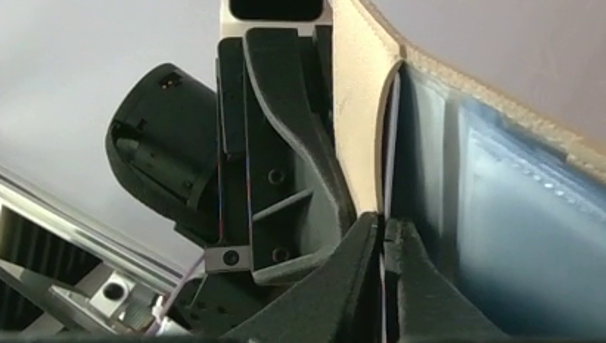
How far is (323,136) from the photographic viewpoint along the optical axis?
216mm

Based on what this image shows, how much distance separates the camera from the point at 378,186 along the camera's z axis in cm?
15.6

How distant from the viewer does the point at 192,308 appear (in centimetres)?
38.7

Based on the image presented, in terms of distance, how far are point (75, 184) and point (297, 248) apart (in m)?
0.735

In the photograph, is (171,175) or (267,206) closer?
(267,206)

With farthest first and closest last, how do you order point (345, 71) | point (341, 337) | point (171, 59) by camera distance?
point (171, 59) → point (345, 71) → point (341, 337)

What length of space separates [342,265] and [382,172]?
5.1 centimetres

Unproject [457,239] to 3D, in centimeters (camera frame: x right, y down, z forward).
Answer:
(3.1, 1.4, 12.6)

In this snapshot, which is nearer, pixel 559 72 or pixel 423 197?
pixel 423 197

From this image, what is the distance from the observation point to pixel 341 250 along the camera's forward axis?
0.116m

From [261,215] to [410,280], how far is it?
0.470 ft

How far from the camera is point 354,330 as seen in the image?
84 millimetres

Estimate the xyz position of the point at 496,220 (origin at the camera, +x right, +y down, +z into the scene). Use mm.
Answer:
(35, 9, 113)

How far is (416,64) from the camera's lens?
0.436 feet

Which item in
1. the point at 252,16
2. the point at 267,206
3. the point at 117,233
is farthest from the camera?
the point at 117,233

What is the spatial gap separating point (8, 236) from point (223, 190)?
13.569 ft

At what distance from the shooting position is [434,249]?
136 millimetres

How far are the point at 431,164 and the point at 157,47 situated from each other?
2.183 ft

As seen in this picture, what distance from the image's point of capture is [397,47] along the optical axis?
0.452 feet

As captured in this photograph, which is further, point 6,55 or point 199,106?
point 6,55

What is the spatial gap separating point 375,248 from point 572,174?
0.129 ft

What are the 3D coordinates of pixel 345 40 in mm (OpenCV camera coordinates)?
(12, -36, 174)

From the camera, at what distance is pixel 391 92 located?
14.3cm
